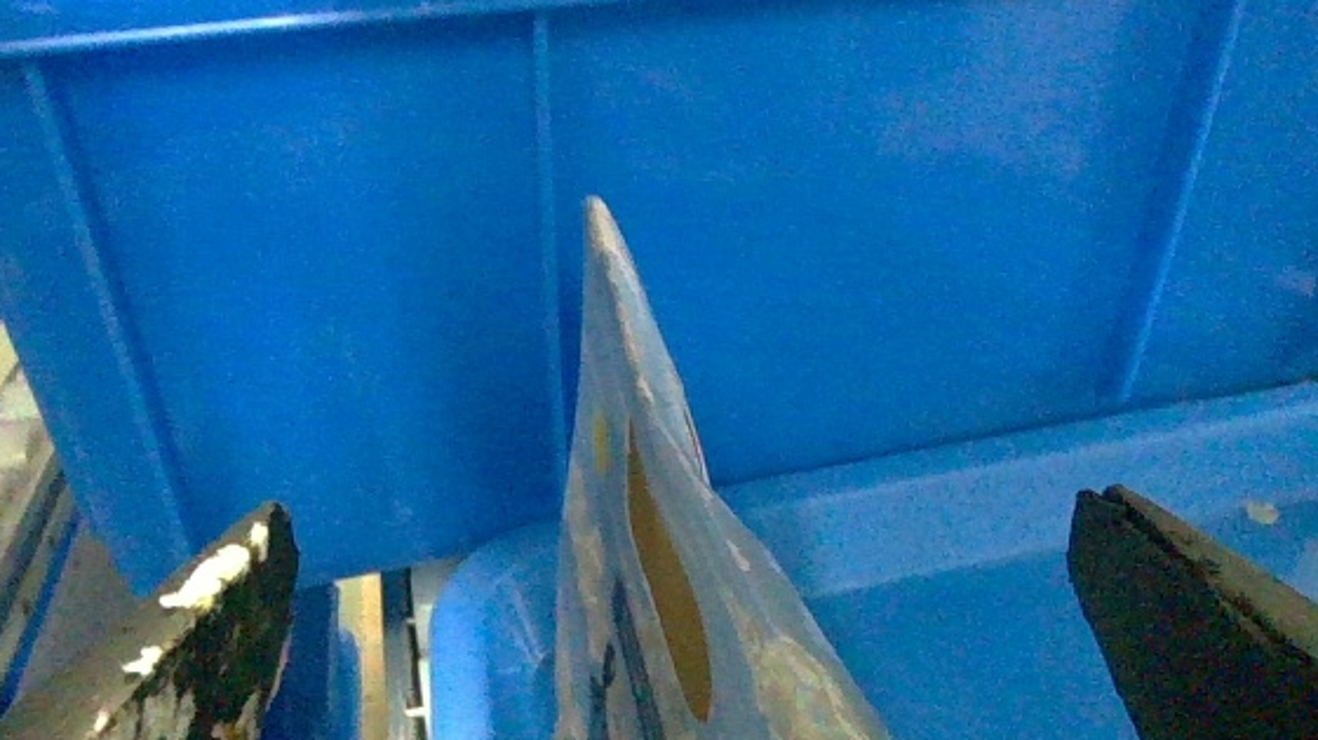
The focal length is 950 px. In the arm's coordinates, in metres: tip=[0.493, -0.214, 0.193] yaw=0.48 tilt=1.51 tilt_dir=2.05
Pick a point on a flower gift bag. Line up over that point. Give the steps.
Flower gift bag: at (668, 696)
Going straight down, the gripper lands at: (694, 543)
Gap right in the image ≈ -0.002 m
Gap up in the image ≈ 0.001 m
Image right, in the arm's axes = (cos(yaw), sin(yaw)) = (cos(0.48), sin(0.48)) = (0.887, 0.462)
Image up, in the arm's axes = (-sin(yaw), cos(yaw)) = (-0.462, 0.887)
Move = gap right × image right + gap up × image up = -0.002 × (0.887, 0.462) + 0.001 × (-0.462, 0.887) = (-0.002, 0.000) m
Goal = tip + move = (0.493, -0.214) + (-0.002, 0.000) = (0.491, -0.214) m
Length of the move = √((-0.002)² + 0.000²) = 0.002 m
Lined up before moving (within 0.02 m)? 0.002 < 0.02, so yes
